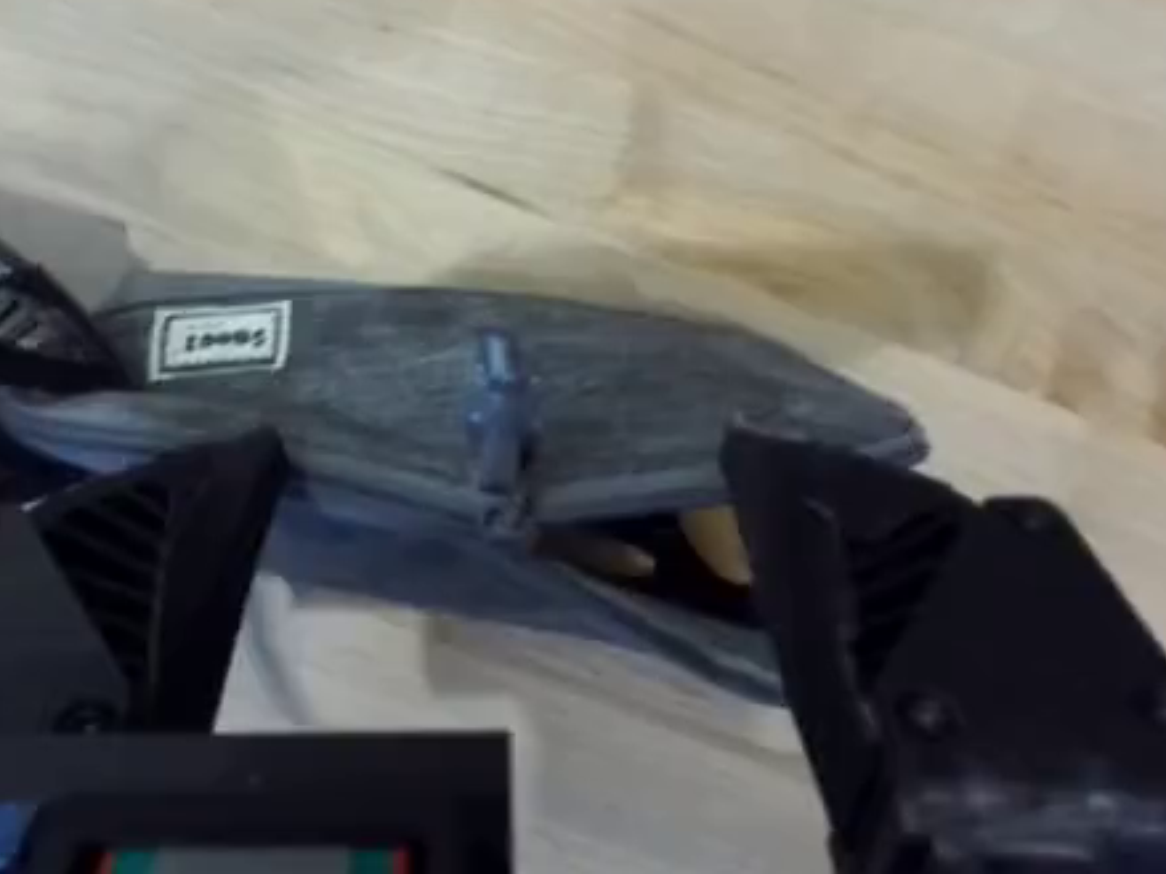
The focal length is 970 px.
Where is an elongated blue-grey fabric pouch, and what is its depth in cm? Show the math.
Location: (540, 413)
Opposite edges: (415, 605), (490, 292)
Apparent span = sqrt((490 - 415)^2 + (605 - 292)^2) = 322 px
True span: about 8.4 cm
Distance from the camera = focal length * true span / apparent span = 970 * 8.4 / 322 = 25.3 cm
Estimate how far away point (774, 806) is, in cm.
30.4
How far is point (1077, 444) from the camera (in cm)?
29.7
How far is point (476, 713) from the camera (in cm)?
30.4
